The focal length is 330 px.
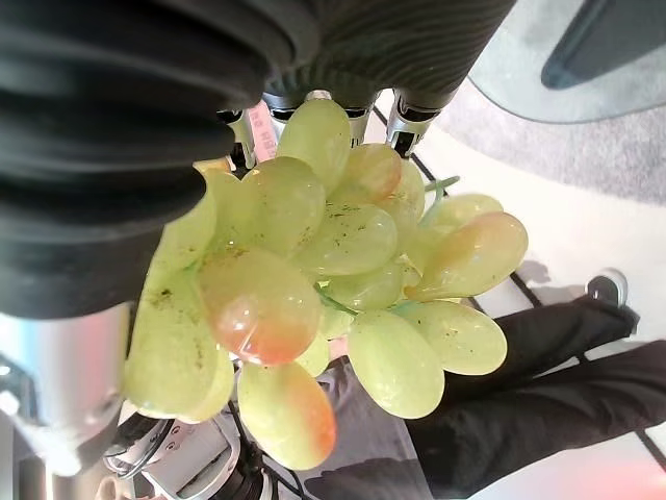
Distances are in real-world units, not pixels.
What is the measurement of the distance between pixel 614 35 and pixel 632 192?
605mm

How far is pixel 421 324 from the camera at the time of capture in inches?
4.31

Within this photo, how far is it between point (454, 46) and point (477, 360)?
9.1 centimetres

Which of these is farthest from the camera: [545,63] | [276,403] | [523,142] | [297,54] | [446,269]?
[523,142]

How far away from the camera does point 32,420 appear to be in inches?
2.38

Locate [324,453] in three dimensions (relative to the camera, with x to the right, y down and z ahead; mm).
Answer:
(2, 54, 96)

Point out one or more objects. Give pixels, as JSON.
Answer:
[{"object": "grapes", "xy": [324, 281]}]

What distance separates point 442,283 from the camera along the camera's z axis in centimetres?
11.1

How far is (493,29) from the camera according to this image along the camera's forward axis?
75 millimetres

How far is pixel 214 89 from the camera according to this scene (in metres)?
0.057

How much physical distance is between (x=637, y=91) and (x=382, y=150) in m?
0.545

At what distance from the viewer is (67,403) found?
61 millimetres

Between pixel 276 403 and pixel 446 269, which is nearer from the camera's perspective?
pixel 276 403

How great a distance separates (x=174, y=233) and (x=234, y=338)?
0.027 metres

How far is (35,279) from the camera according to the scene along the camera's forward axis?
49 mm

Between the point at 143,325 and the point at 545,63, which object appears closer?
the point at 143,325

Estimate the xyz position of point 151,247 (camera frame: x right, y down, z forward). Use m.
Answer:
(-0.031, -0.004, 0.061)

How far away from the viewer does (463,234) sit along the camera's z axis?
10.9 cm
